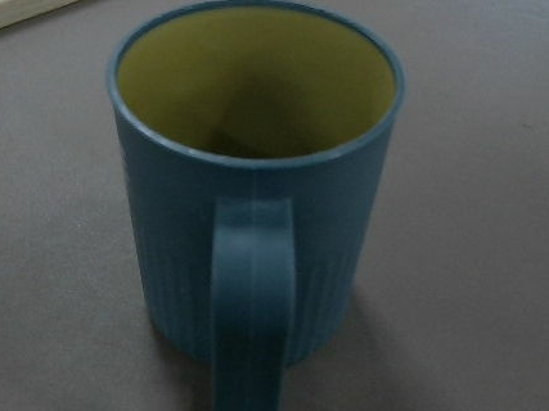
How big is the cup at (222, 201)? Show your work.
True size ≈ 11.8 cm
Endpoints: (183, 350), (277, 0)
Size in pixels = √((277 − 183)² + (350 − 0)²) = 362 px
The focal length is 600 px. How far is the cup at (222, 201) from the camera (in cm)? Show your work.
Distance = focal length × true size ÷ size in pixels = 600 × 11.8 ÷ 362 = 19.6 cm
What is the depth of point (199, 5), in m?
0.190
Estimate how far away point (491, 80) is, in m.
0.343
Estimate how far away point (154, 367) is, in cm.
19.8
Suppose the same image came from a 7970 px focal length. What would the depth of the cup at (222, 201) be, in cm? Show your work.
Distance = focal length × true size ÷ size in pixels = 7970 × 11.8 ÷ 362 = 259.8 cm
